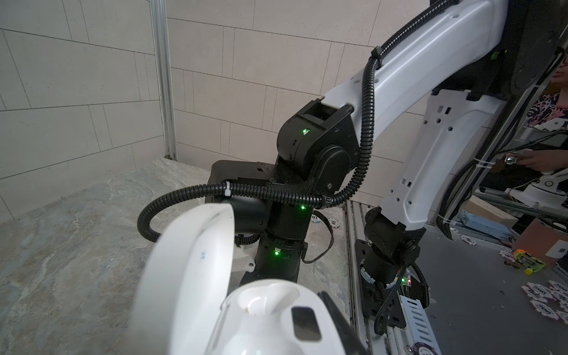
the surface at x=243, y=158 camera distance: 77.6 centimetres
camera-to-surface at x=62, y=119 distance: 48.4 centimetres
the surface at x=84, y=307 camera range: 30.3 centimetres
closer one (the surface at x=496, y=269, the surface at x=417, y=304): the surface at x=417, y=304
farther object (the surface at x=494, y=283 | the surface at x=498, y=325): the surface at x=494, y=283
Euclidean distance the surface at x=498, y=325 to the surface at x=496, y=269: 20.8 centimetres
